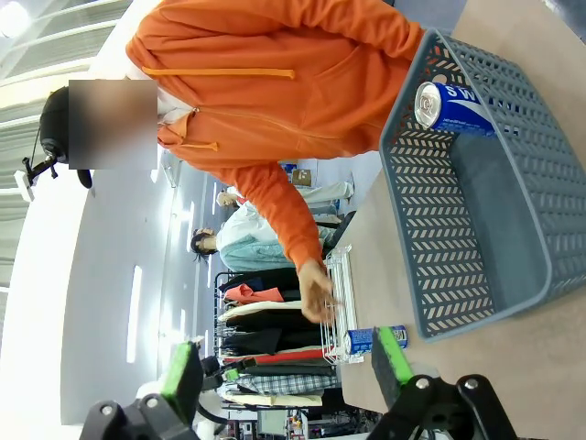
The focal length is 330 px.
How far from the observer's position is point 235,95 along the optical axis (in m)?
0.592

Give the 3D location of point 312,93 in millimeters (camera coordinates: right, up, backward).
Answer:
(47, 261, -604)

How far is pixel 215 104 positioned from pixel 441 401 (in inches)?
24.24

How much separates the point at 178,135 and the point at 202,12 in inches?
10.55

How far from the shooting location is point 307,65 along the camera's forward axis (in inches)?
22.30

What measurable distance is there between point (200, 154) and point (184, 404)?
667mm

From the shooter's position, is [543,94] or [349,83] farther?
[349,83]

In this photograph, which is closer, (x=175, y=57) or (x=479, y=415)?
(x=479, y=415)

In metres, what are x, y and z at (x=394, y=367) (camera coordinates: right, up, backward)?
(0.042, -0.055, -0.122)

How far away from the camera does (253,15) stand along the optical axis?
0.490 meters

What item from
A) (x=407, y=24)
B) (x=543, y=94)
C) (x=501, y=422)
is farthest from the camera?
(x=407, y=24)

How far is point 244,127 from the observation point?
2.174ft

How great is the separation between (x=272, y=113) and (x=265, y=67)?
9.5cm

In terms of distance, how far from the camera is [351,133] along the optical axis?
26.89 inches

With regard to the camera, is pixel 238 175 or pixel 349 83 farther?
pixel 238 175

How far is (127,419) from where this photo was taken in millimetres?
99

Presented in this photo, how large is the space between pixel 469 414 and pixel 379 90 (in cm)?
63.3

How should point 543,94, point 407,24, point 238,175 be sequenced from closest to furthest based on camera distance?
point 543,94 → point 407,24 → point 238,175

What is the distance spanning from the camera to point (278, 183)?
0.875 m

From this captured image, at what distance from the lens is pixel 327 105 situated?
61.6 centimetres

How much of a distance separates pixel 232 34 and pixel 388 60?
1.009 feet

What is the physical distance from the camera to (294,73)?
567 millimetres

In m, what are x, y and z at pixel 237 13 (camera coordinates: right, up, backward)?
(-0.086, 0.370, -0.484)
